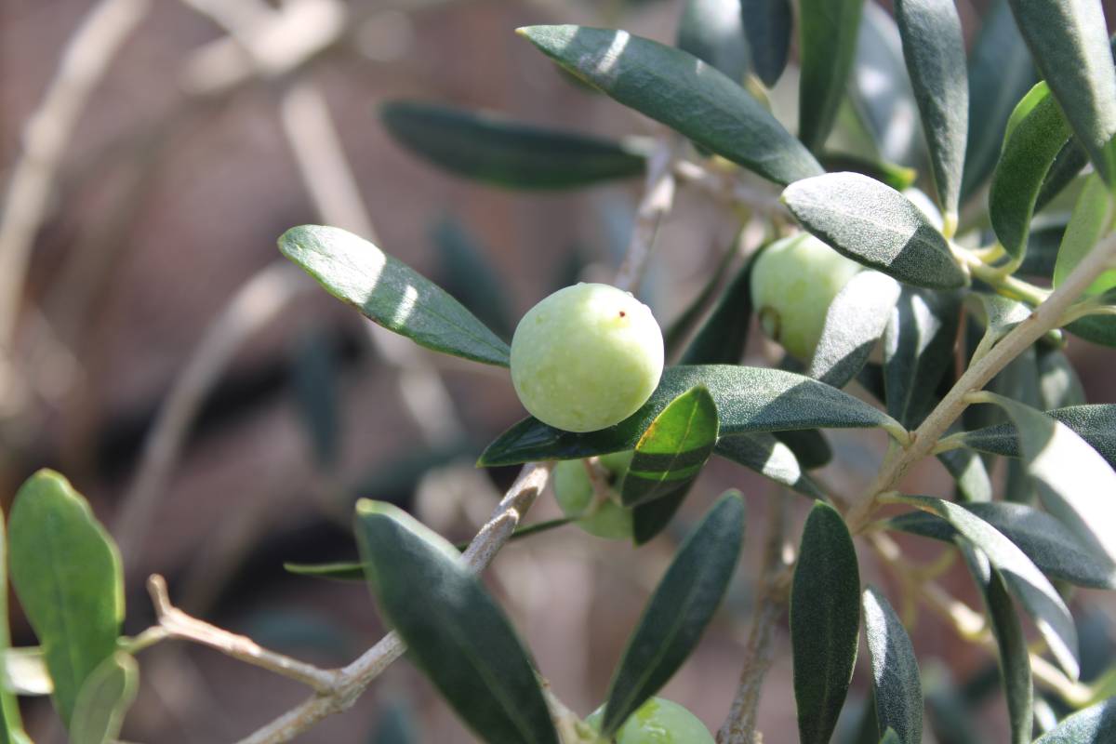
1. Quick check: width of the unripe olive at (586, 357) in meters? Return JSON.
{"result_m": 0.017}
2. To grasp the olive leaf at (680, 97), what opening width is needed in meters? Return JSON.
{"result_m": 0.009}
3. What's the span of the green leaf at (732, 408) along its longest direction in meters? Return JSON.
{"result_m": 0.046}
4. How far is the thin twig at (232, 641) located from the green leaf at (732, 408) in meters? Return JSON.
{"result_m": 0.064}
